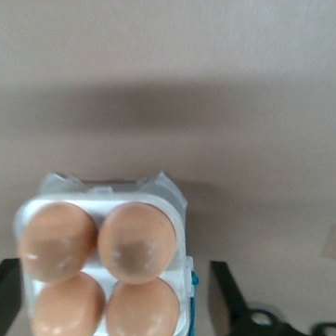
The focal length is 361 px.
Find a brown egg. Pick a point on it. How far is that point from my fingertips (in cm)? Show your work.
Where the fingertips would meet: at (118, 272), depth ~ 16.4 cm
Brown egg: at (137, 238), depth ~ 18.4 cm
Forward = object depth - fingertip depth = 18.4 - 16.4 = 2.0 cm
Right of the fingertips ~ 0.9 cm
Down from the fingertips ~ -1.0 cm
Total distance = sqrt(forward**2 + right**2 + down**2) = sqrt(2.0**2 + 0.9**2 + (-1.0)**2) = 2.4 cm
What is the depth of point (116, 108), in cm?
22.1
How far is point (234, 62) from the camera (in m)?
0.202
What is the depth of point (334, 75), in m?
0.194
